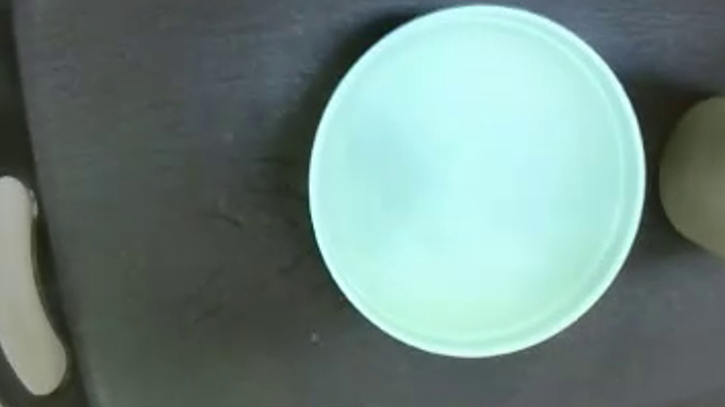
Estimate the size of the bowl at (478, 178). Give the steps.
Physical size ≈ 12.7 cm
Opposite edges: (477, 5), (477, 356)
Apparent size = 356 - 5 = 351 px
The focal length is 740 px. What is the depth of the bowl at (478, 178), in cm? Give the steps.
Distance = focal length × physical size / apparent size = 740 × 12.7 / 351 = 26.8 cm
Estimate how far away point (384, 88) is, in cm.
25.8
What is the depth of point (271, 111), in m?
0.269
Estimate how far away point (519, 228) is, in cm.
27.2
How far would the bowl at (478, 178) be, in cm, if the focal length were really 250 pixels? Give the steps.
Distance = focal length × physical size / apparent size = 250 × 12.7 / 351 = 9.0 cm
